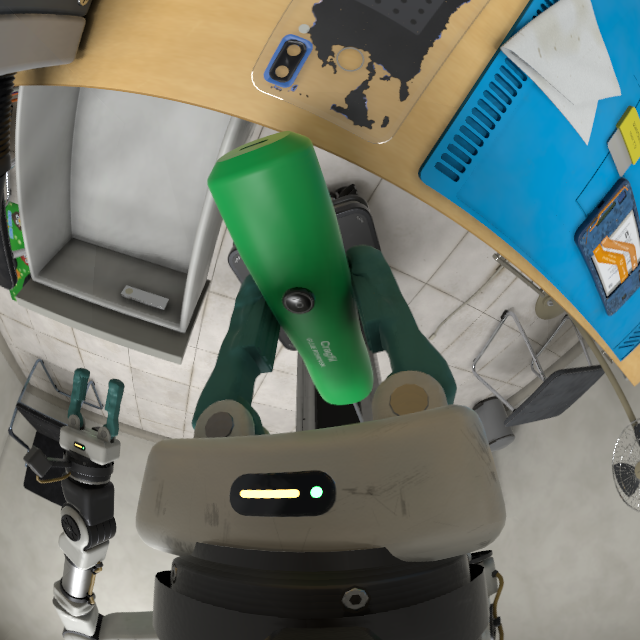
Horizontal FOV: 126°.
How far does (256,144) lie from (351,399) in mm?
119

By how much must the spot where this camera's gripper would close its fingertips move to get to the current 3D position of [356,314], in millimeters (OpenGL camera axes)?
(17, -15, 9)

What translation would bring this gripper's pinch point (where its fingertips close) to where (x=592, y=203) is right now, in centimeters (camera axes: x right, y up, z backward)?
(20.0, 6.7, -0.9)

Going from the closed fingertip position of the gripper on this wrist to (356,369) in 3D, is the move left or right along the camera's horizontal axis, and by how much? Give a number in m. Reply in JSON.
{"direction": "right", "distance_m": 0.019}

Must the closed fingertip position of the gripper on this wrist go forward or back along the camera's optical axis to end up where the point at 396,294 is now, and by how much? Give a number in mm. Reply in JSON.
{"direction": "back", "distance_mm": 28}

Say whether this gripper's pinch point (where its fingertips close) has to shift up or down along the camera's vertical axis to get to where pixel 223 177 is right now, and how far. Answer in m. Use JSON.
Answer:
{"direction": "up", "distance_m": 0.019}

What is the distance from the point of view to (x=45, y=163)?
17.6cm

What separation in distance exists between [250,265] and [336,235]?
0.028 meters

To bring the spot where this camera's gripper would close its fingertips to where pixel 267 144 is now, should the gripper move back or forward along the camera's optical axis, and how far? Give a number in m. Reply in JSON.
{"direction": "back", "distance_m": 0.059}

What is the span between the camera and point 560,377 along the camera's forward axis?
0.903 metres

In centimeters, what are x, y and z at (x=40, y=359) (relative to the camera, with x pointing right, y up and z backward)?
(-209.9, -29.7, -144.2)

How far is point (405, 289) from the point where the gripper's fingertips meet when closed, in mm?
1095

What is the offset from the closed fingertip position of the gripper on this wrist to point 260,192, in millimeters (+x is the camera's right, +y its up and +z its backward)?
(-12, 15, 56)

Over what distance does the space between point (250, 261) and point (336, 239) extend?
2.7 cm

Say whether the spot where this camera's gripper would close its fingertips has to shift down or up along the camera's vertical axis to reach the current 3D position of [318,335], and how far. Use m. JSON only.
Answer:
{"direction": "down", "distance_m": 0.022}

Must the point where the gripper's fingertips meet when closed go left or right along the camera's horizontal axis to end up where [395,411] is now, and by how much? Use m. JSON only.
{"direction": "right", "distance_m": 0.020}

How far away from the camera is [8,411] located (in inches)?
54.56

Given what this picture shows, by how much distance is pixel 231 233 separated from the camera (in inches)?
3.11

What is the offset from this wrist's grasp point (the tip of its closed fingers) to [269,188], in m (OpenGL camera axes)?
(-0.010, 0.016, 0.056)

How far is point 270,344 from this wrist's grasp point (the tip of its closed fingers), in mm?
35
